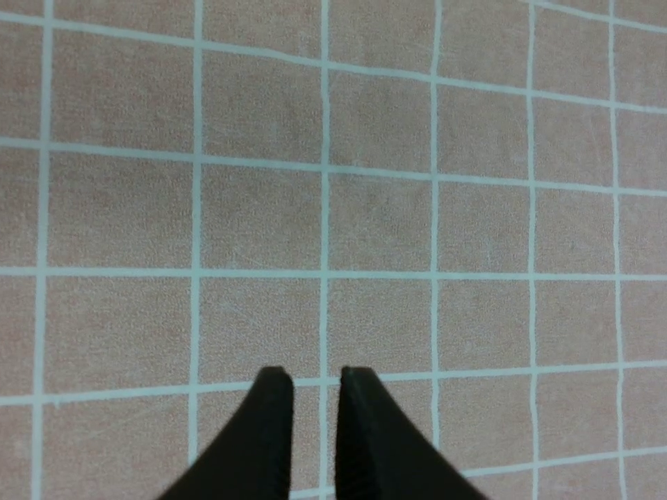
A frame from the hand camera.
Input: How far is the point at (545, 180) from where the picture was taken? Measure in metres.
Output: I'd say 0.278 m.
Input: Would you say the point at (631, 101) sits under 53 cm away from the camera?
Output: Yes.
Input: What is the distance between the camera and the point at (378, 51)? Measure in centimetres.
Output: Close to 24.8 cm.
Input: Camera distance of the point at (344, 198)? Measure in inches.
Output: 9.4 in.
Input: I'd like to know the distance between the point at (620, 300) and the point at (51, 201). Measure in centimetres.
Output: It's about 24.1 cm.
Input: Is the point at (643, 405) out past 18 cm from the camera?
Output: Yes.
